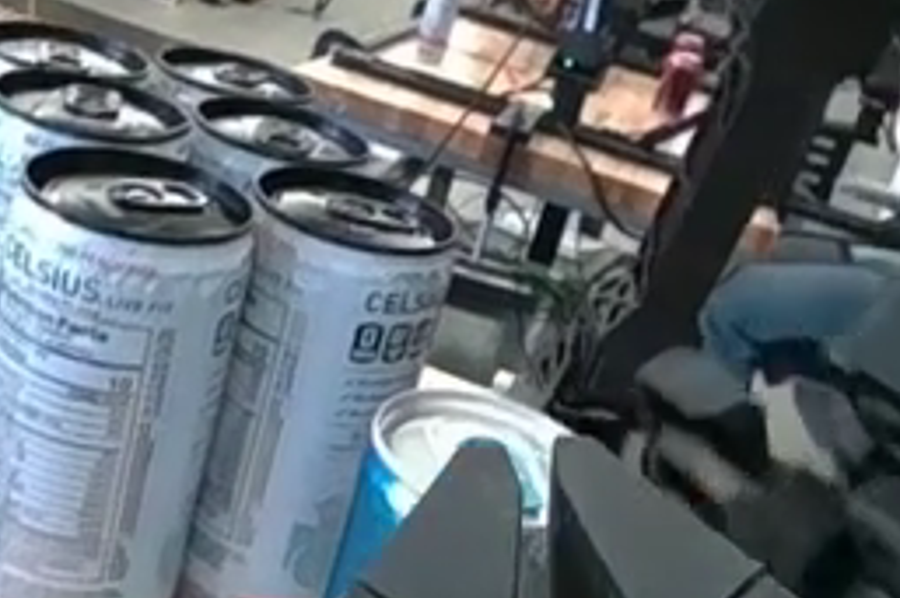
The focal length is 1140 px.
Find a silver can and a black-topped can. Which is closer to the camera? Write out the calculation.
Silver can: at (54, 113), depth ~ 30.7 cm
Black-topped can: at (211, 71), depth ~ 38.6 cm
Comparison: 30.7 < 38.6
Answer: silver can
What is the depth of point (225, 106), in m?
0.351
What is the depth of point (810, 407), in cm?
31.3
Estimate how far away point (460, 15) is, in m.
2.217
